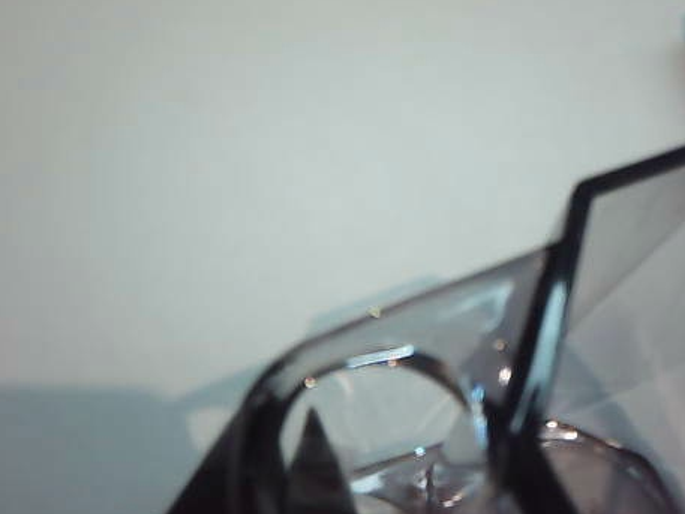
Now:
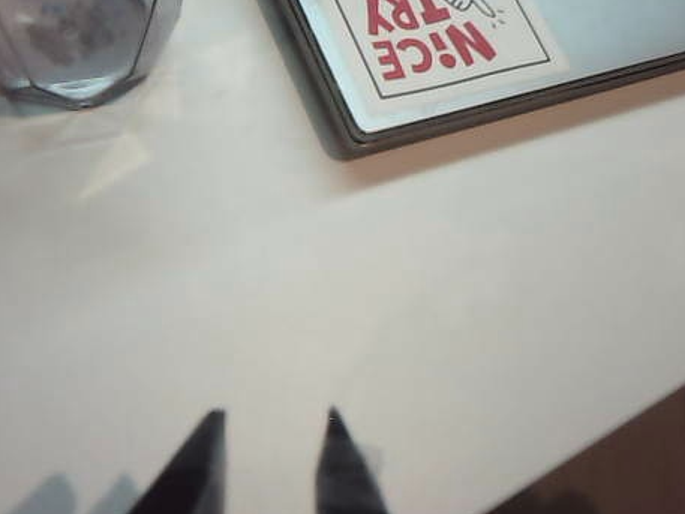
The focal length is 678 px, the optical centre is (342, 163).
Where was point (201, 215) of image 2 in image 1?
out of view
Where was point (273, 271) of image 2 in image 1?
out of view
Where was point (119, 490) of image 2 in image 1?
out of view
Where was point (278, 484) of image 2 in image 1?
out of view
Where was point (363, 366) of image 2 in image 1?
out of view
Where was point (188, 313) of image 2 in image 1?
out of view
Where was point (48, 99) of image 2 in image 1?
out of view
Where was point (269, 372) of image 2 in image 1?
out of view
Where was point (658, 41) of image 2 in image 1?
out of view
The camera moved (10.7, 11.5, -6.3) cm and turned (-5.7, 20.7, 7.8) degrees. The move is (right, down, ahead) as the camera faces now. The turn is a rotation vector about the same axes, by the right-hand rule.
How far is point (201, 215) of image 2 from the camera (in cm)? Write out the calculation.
In image 1: out of view, so can't triangulate
Estimated depth ~ 21.6 cm
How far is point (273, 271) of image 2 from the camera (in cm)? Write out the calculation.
In image 1: out of view, so can't triangulate
Estimated depth ~ 21.4 cm
